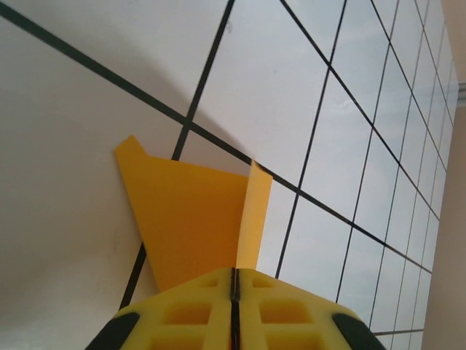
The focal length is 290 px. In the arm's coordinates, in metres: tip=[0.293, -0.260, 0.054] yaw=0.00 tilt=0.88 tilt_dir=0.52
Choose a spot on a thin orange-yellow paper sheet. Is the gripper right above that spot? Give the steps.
Thin orange-yellow paper sheet: at (191, 213)
Spot straight below the gripper: (163, 251)
Gap right in the picture ≈ 0.015 m
Gap up in the picture ≈ 0.015 m
Picture right, in the arm's axes = (cos(yaw), sin(yaw)) = (cos(0.00), sin(0.00)) = (1.000, 0.000)
Picture up, in the arm's axes = (-sin(yaw), cos(yaw)) = (0.000, 1.000)
Move = gap right × picture right + gap up × picture up = 0.015 × (1.000, 0.000) + 0.015 × (0.000, 1.000) = (0.015, 0.015) m
New position = tip + move = (0.293, -0.260) + (0.015, 0.015) = (0.308, -0.245) m
Length of the move = √(0.015² + 0.015²) = 0.021 m
Lined up (within 0.02 m)? 0.021 ≥ 0.02, so no
